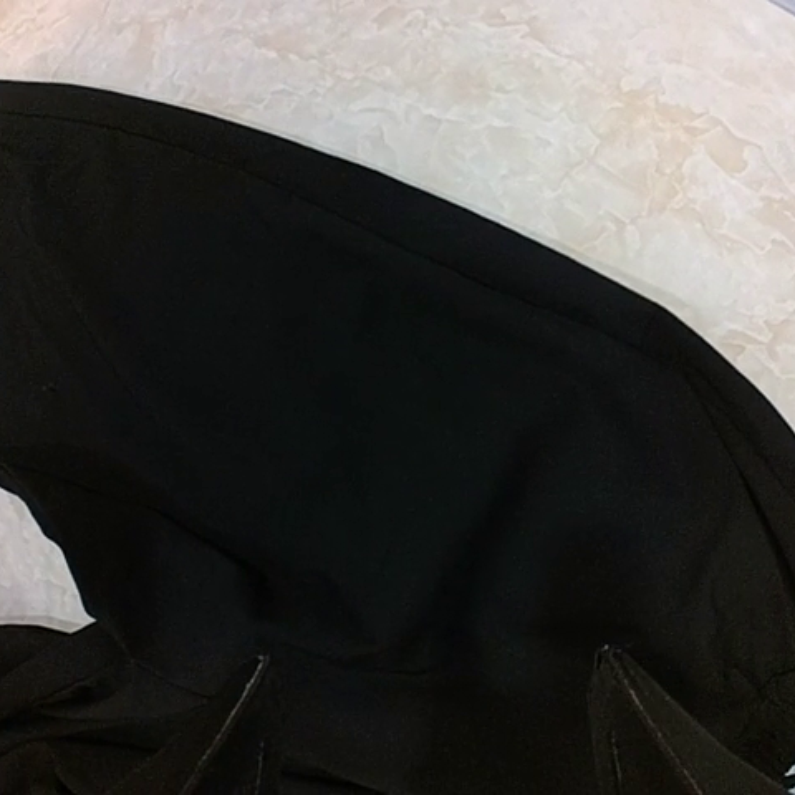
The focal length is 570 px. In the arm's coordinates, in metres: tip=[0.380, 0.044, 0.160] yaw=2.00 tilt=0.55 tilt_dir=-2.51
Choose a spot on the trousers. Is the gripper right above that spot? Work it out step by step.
Trousers: pixel (393, 414)
Where the gripper would land: (476, 552)
Offset right in the image ≈ -0.035 m
Offset up in the image ≈ 0.060 m
Image right, in the arm's axes = (cos(yaw), sin(yaw)) = (cos(2.00), sin(2.00)) = (-0.416, 0.909)
Image up, in the arm's axes = (-sin(yaw), cos(yaw)) = (-0.909, -0.416)
Move = offset right * image right + offset up * image up = -0.035 * (-0.416, 0.909) + 0.060 * (-0.909, -0.416) = (-0.040, -0.057) m
Target = tip + move = (0.380, 0.044) + (-0.040, -0.057) = (0.340, -0.013) m
Length of the move = sqrt((-0.040)^2 + (-0.057)^2) = 0.070 m
Lined up (within 0.02 m)? 0.070 >= 0.02, so no
